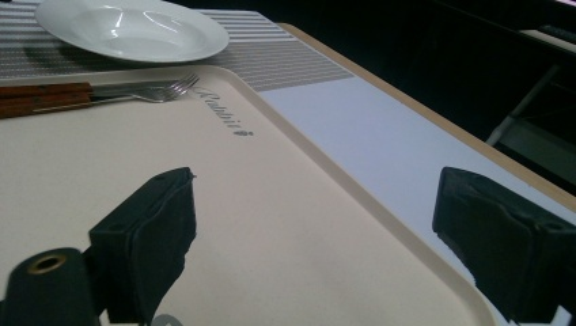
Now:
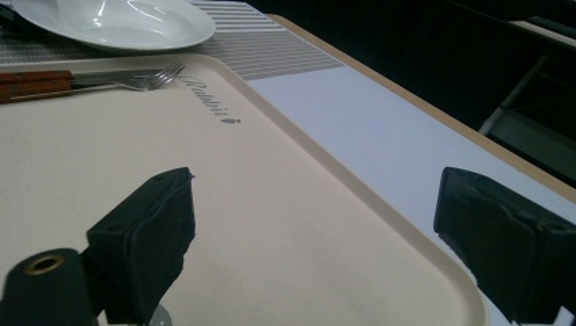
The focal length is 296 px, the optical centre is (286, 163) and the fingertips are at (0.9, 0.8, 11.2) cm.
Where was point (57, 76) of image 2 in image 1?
[78, 89]
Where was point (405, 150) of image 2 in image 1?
[412, 161]
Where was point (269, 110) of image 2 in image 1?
[280, 122]
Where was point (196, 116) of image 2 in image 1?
[209, 128]
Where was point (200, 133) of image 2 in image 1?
[213, 145]
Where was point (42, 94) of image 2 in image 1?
[63, 106]
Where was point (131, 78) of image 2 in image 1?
[147, 89]
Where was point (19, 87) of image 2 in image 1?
[42, 100]
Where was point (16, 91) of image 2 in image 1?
[39, 104]
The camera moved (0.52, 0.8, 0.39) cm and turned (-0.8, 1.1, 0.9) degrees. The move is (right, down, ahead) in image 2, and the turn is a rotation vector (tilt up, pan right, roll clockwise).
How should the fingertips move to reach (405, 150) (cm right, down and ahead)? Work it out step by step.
Match in image 1: (412, 161)
Lens distortion: small
Without the rotation = (412, 161) rotated by (0.8, -1.1, -0.9) degrees = (405, 155)
Parallax in y = 155 - 150 = 5 px, too small to triangulate
Estimated depth: about 33.5 cm
Right of the camera = (x - centre x) * depth / focal length = (405 - 286) * 33.5 / 296 = 13.5 cm
Down from the camera = (y - centre y) * depth / focal length = (150 - 163) * 33.5 / 296 = -1.5 cm
From the fingertips = (right, down, depth) - fingertips = (13.5, -1.5, 33.5) - (0.9, 0.8, 11.2) = (12.6, -2.3, 22.3) cm
Between the fingers? no
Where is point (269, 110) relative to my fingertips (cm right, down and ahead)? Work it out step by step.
Match in image 1: (280, 122)
Lens distortion: small
Without the rotation = (280, 122) rotated by (0.8, -1.1, -0.9) degrees = (274, 118)
Parallax in y = 118 - 110 = 8 px, too small to triangulate
Estimated depth: about 30.9 cm
Right of the camera = (x - centre x) * depth / focal length = (269 - 286) * 30.9 / 296 = -1.8 cm
Down from the camera = (y - centre y) * depth / focal length = (110 - 163) * 30.9 / 296 = -5.5 cm
From the fingertips = (right, down, depth) - fingertips = (-1.8, -5.5, 30.9) - (0.9, 0.8, 11.2) = (-2.7, -6.3, 19.7) cm
Between the fingers? no
